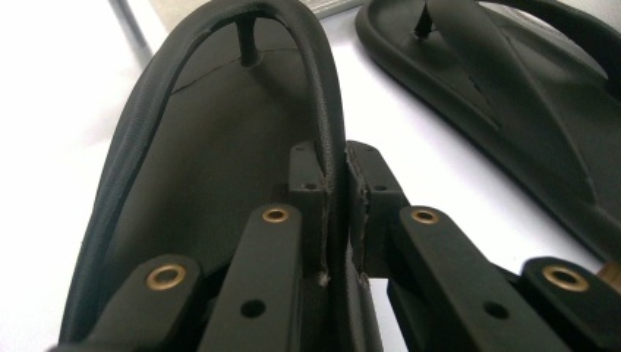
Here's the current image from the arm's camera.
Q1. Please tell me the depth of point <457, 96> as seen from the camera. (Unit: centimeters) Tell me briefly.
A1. In camera coordinates, point <457, 96> has a depth of 20.2 cm.

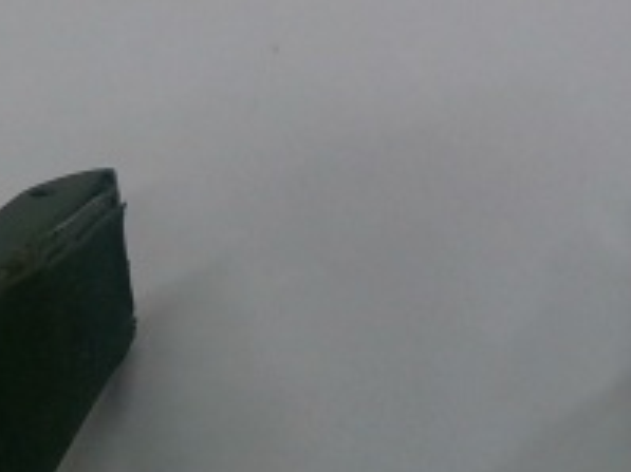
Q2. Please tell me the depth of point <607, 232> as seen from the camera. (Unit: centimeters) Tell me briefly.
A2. In camera coordinates, point <607, 232> has a depth of 10.9 cm.

